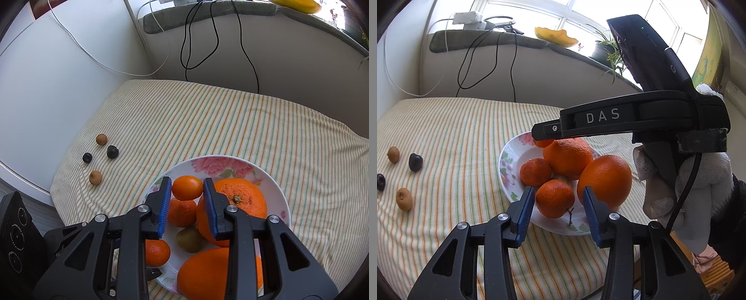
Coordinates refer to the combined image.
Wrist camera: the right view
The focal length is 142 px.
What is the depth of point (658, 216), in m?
0.07
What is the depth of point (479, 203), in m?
0.14
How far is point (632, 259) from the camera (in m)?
0.04
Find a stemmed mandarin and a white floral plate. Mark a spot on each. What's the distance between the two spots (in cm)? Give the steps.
Stemmed mandarin: at (554, 202), depth ≈ 12.4 cm
White floral plate: at (509, 166), depth ≈ 16.7 cm
Difference in the image plane ≈ 6.3 cm
Depth difference = 16.7 - 12.4 = 4.3 cm
Straight-line distance = sqrt(difference in the image plane^2 + depth difference^2) = sqrt(6.3^2 + 4.3^2) = 7.6 cm
